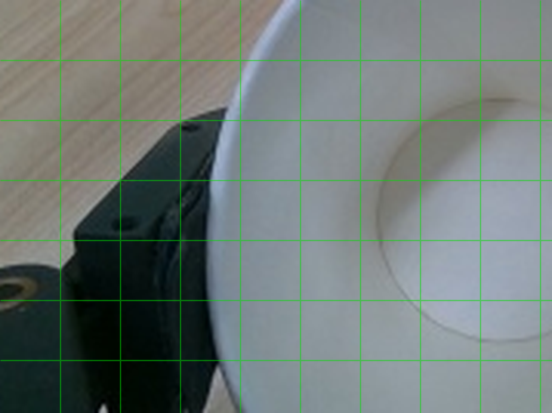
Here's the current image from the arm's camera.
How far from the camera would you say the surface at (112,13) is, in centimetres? About 18.0 cm.
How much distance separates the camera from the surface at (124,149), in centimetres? About 17.2 cm.
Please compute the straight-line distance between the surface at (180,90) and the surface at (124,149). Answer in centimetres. About 1.9 cm.
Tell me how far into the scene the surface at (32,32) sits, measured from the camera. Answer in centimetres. About 18.2 cm.
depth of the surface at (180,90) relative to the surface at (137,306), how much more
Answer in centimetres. About 10.0 cm.
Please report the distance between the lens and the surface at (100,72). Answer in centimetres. About 17.7 cm.
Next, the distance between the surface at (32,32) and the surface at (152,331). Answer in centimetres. About 13.2 cm.
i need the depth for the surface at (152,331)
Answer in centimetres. About 7.5 cm.
